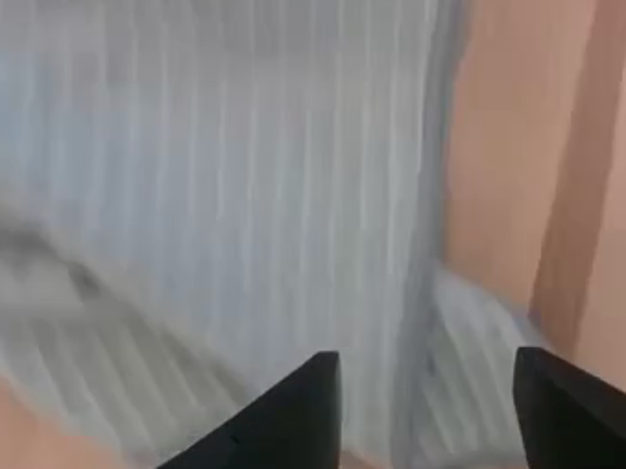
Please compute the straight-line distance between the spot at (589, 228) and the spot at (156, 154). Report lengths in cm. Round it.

12 cm.

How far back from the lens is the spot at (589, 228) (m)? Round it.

0.16 m.

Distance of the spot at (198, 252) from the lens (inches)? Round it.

6 in.

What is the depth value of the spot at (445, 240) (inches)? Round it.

7 in.

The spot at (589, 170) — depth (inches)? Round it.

6 in.

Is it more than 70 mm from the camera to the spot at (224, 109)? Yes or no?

Yes.

